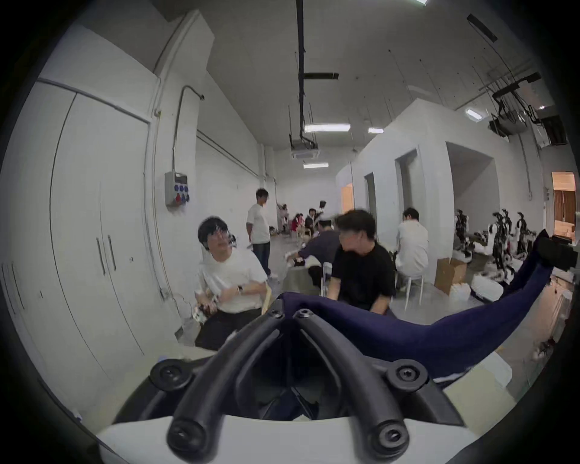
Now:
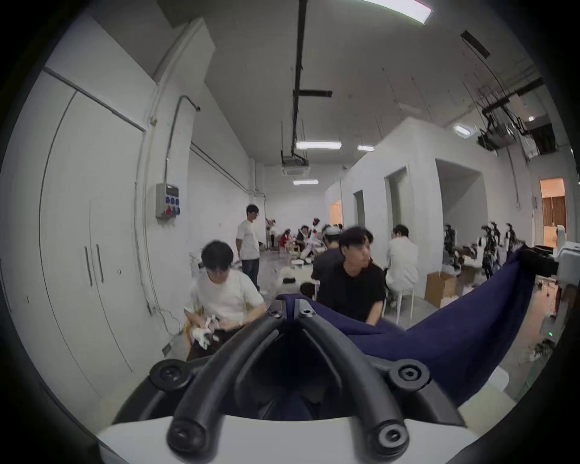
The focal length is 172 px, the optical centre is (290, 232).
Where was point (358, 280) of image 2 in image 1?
[364, 265]
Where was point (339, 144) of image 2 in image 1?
[348, 126]
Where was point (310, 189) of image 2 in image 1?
[321, 172]
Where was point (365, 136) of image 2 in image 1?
[375, 119]
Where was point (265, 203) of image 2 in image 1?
[275, 187]
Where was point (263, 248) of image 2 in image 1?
[274, 232]
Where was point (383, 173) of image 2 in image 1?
[393, 156]
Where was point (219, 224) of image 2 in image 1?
[230, 209]
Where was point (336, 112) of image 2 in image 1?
[344, 94]
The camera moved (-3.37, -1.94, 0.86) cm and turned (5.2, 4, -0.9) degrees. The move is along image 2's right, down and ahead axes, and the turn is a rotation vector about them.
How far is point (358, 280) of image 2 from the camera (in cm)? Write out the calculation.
Match in image 1: (364, 265)
Lens distortion: small
Without the rotation = (364, 265) rotated by (-5.2, -4, 0.9) degrees = (351, 281)
Shift in x = 351 - 358 = -7 px, too small to triangulate
Depth ~ 105.6 cm
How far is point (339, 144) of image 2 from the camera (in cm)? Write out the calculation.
Match in image 1: (348, 126)
Lens distortion: too large to triangulate
Depth ~ 413.6 cm
